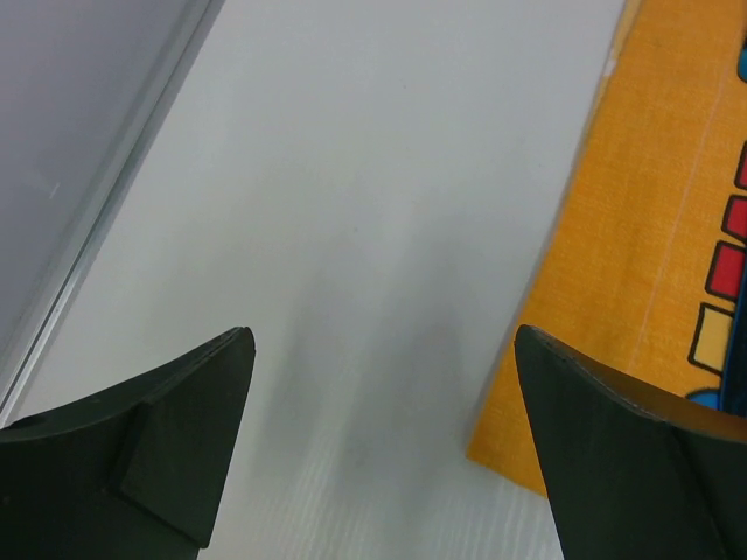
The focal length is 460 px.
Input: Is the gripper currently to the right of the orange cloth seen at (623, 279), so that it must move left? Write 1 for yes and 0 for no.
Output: 0
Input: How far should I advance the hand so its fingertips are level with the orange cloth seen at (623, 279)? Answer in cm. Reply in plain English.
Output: Along where the gripper points, the separation between its tips and the orange cloth seen at (623, 279) is 4.7 cm.
